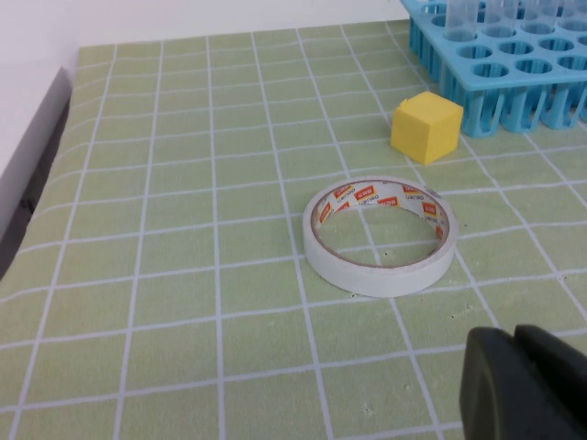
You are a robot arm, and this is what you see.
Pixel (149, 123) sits 51.6 centimeters from the camera.
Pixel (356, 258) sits 36.1 centimeters from the camera.
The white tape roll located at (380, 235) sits 37.9 centimeters from the camera.
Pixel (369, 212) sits 39.9 centimeters from the camera.
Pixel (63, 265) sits 36.8 centimeters from the camera.
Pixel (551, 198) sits 40.4 centimeters from the camera.
